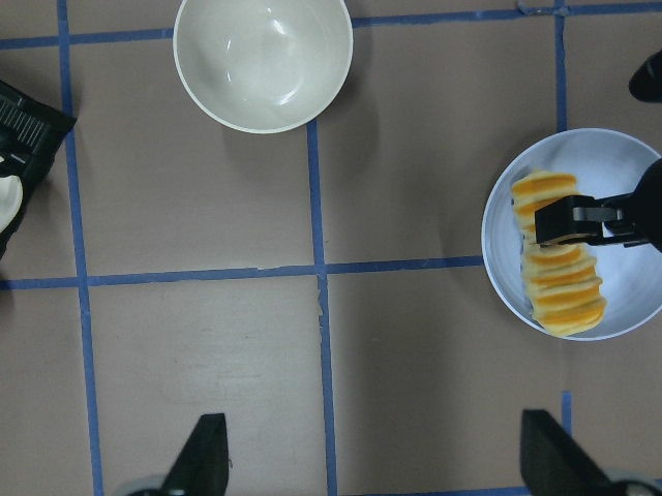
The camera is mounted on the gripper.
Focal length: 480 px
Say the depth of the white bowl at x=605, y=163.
46.6cm.
